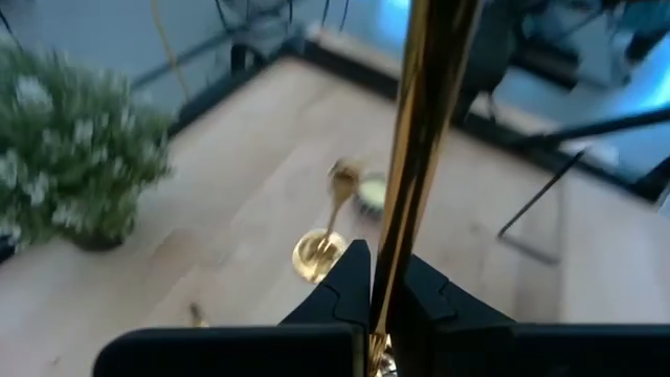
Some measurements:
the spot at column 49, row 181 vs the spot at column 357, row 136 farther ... spot at column 357, row 136
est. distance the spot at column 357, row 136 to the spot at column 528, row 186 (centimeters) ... 31.7
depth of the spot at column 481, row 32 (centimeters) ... 55.6
